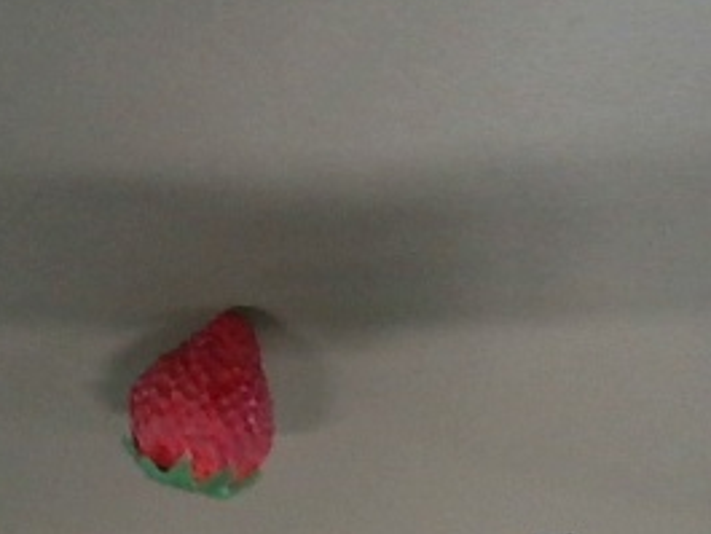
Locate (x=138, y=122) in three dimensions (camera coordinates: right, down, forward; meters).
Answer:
(-0.043, -0.028, 0.200)

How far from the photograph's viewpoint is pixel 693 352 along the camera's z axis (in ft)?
0.770

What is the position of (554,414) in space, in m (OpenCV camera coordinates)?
(0.045, 0.033, 0.245)

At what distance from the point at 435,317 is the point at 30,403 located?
3.81 inches

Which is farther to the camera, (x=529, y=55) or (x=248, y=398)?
(x=248, y=398)

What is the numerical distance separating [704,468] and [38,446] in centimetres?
15.9

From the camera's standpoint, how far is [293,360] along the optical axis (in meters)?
0.236

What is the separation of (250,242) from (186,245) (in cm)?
1.4

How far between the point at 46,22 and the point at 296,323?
84 mm

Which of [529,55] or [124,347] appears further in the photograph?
[124,347]

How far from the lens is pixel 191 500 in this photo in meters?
0.262

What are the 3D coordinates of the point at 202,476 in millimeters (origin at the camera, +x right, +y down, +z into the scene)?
(-32, 43, 216)

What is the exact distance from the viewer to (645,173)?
0.208 m

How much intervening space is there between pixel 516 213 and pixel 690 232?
0.036 m

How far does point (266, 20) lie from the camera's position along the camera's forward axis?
0.617 ft

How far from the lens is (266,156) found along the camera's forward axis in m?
0.205

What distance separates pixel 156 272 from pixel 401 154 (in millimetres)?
59

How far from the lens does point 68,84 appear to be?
0.195m

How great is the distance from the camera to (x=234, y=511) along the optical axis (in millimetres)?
264

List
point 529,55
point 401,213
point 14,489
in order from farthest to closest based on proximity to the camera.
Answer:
point 14,489 > point 401,213 > point 529,55

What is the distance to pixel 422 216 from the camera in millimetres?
214

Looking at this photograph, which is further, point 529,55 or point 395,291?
point 395,291

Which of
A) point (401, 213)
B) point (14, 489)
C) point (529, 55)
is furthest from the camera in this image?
point (14, 489)
